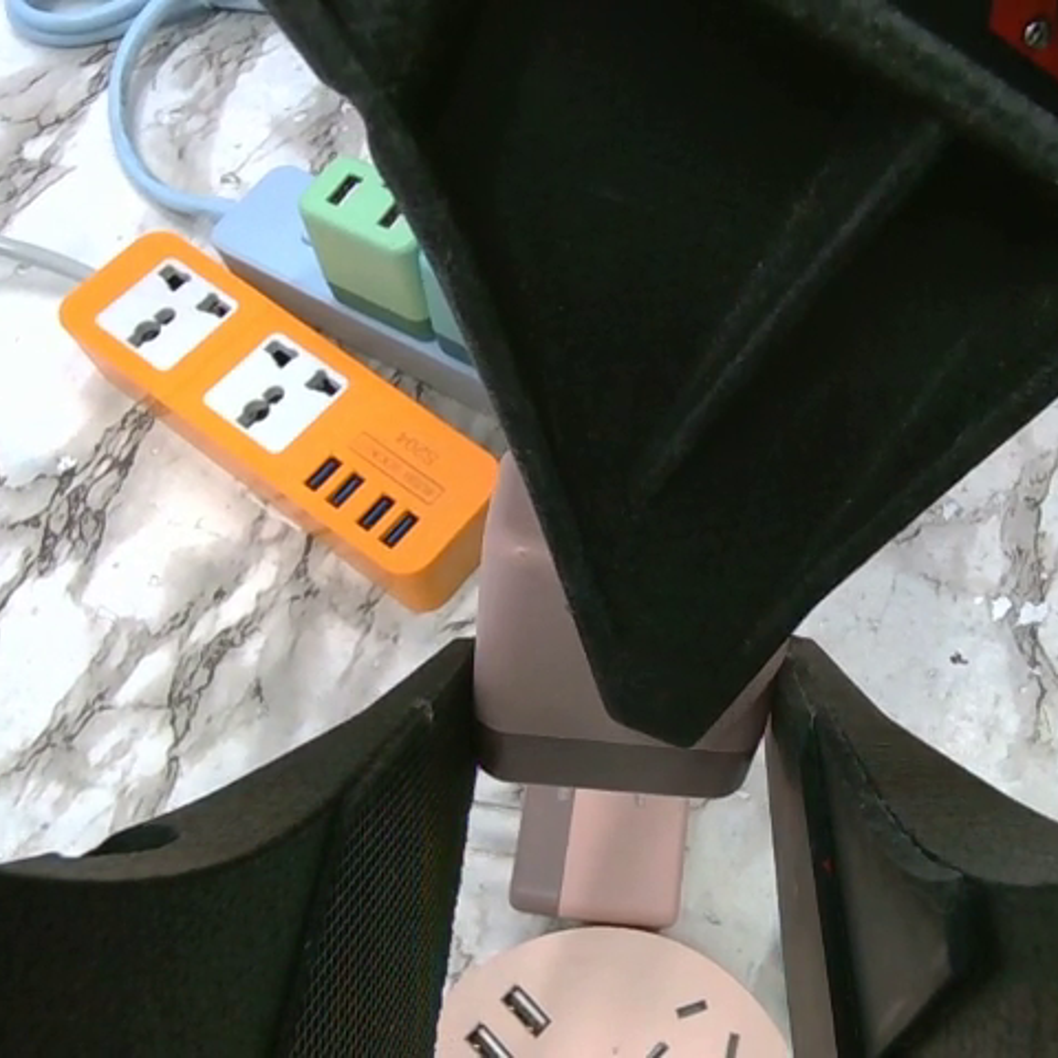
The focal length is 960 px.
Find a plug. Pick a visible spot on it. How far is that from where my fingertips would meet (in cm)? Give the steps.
Where the fingertips would meet: pixel (625, 660), depth ≈ 14.9 cm
Plug: pixel (355, 221), depth ≈ 27.8 cm
Ahead = object depth − fingertip depth = 27.8 − 14.9 = 12.9 cm
Right of the fingertips ≈ -8.5 cm
Down from the fingertips ≈ -11.2 cm
Total distance = √(ahead² + right² + down²) = √(12.9² + (-8.5)² + (-11.2)²) = 19.1 cm
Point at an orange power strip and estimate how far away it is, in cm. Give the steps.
Position in the image: (342, 450)
Edges: (239, 474), (334, 347)
Size in pixels = √((334 − 239)² + (474 − 347)²) = 159 px
Actual size ≈ 5.1 cm
Distance from the camera = focal length × actual size / size in pixels = 960 × 5.1 / 159 = 30.8 cm
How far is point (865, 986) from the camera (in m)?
0.081
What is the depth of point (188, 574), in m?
0.308
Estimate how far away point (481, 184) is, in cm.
8.0
